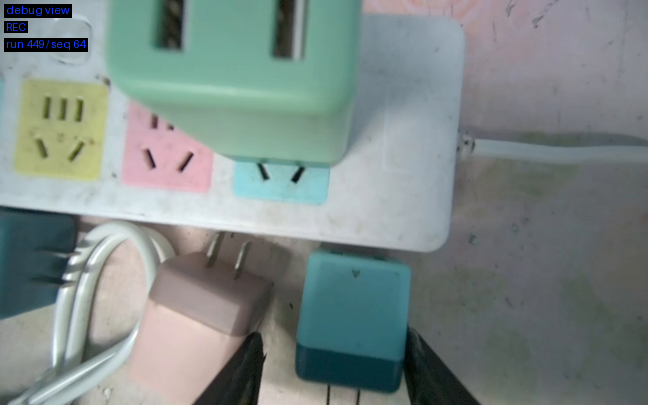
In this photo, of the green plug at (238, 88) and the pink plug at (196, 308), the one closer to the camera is the green plug.
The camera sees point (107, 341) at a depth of 114 millimetres.
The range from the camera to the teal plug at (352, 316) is 84 millimetres.
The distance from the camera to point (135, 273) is 114 millimetres.
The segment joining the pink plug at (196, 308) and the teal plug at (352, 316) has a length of 59 millimetres.
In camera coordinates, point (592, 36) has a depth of 108 millimetres.
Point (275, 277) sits 112 millimetres from the camera.
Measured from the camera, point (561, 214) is 107 millimetres away.
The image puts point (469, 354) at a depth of 108 millimetres.
